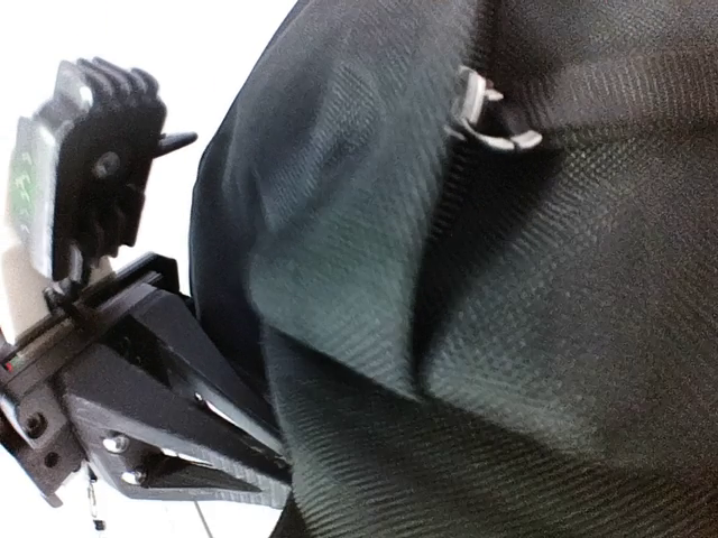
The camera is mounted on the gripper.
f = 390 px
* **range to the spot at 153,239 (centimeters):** 68
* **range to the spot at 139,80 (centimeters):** 8
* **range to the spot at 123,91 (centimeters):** 7
